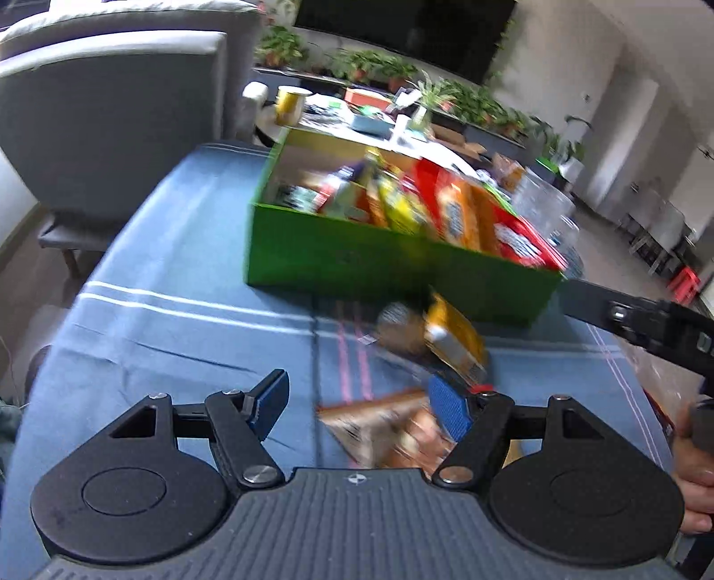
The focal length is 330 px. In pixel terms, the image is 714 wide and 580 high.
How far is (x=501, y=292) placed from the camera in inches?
9.71

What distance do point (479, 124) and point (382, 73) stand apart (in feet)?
2.650

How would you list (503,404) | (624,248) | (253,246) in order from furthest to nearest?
(624,248) > (253,246) > (503,404)

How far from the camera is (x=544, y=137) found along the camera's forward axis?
2285 mm

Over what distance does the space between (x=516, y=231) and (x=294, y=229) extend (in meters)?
0.208

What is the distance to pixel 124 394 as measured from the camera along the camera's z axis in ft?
0.453

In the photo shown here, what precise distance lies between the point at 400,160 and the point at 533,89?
274.7 cm

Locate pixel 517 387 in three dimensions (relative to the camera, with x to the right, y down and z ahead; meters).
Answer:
(0.120, 0.067, 0.222)

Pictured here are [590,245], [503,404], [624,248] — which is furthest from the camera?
[624,248]

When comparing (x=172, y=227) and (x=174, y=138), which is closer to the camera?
(x=172, y=227)

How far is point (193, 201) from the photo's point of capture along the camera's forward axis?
27.8 centimetres

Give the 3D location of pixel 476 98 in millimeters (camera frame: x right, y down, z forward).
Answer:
(889, -1469, 2034)

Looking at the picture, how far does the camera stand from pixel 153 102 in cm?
35.3

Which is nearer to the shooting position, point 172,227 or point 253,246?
point 253,246

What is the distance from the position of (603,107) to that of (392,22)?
98.23 inches

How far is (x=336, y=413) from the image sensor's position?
17.0 centimetres

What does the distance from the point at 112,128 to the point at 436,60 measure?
2.291 metres

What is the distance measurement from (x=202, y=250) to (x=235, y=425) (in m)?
0.191

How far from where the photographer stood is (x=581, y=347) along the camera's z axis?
288 millimetres

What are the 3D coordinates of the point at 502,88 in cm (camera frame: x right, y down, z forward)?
(115.9, -166.8, 208.7)

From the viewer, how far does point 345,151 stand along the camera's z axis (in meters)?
0.338

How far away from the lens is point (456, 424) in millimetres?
103

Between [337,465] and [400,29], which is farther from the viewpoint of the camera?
[400,29]
